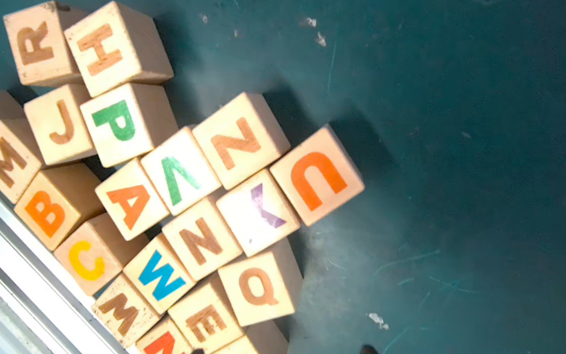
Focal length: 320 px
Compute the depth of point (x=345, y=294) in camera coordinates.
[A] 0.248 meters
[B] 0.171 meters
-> [B]
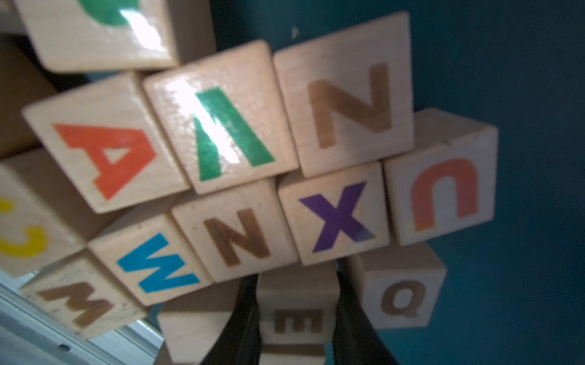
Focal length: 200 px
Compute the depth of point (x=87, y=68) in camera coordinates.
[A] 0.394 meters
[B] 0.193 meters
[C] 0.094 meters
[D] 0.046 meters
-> [D]
